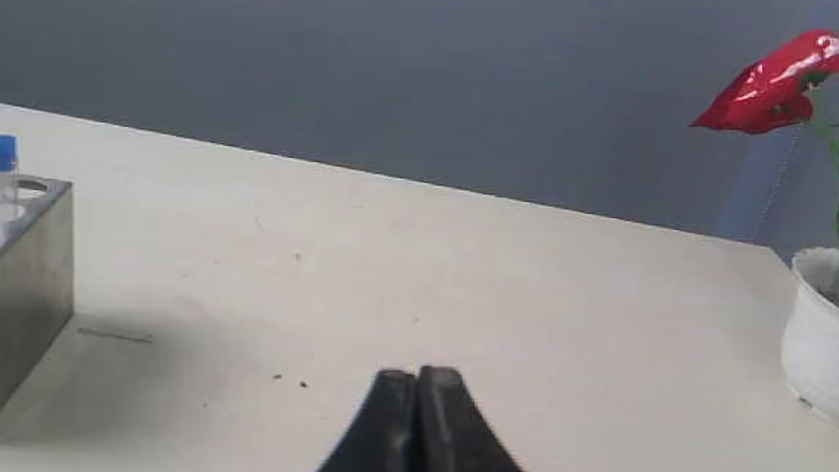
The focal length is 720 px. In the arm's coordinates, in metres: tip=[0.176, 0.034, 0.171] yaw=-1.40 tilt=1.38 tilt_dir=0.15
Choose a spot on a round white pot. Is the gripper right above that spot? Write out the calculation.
Round white pot: pixel (836, 375)
Where the gripper would land: below the picture
Offset right in the picture ~ 0.299 m
Offset up in the picture ~ 0.262 m
Picture right, in the arm's axes = (cos(yaw), sin(yaw)) = (cos(-1.40), sin(-1.40)) = (0.170, -0.985)
Picture up, in the arm's axes = (-sin(yaw), cos(yaw)) = (0.985, 0.170)
Move = offset right * picture right + offset up * picture up = 0.299 * (0.170, -0.985) + 0.262 * (0.985, 0.170) = (0.309, -0.250) m
New position = tip + move = (0.176, 0.034) + (0.309, -0.250) = (0.485, -0.216) m
Distance to move = sqrt(0.309**2 + (-0.250)**2) = 0.397 m
Lined up (within 0.02 m)? 0.397 >= 0.02, so no
